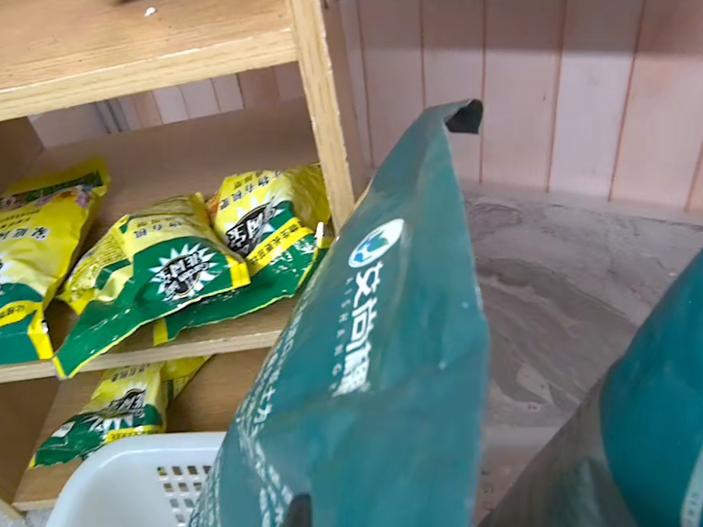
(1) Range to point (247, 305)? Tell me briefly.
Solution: It's 25.9 cm away.
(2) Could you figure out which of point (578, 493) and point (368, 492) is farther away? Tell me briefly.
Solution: Point (578, 493), it's more distant.
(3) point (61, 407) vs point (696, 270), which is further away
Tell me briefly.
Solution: I think point (61, 407).
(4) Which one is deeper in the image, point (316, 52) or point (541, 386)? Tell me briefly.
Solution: Looks like point (541, 386).
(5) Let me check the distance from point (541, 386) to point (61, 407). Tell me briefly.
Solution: ~42.7 cm
